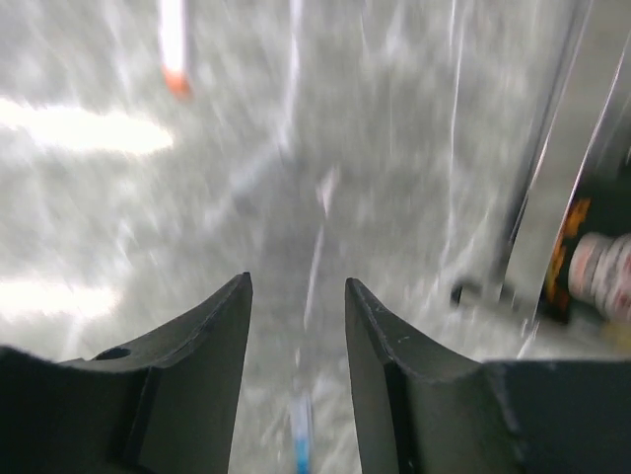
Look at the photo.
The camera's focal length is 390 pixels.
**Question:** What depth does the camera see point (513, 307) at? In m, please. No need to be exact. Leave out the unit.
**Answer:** 0.24

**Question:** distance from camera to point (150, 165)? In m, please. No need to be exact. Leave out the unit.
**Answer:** 0.20

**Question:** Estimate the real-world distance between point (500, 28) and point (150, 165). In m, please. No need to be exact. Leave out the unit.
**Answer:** 0.23

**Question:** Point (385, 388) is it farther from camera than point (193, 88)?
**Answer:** No.

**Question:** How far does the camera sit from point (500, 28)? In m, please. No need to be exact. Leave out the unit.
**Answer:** 0.25

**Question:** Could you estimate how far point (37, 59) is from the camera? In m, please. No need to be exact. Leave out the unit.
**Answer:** 0.18

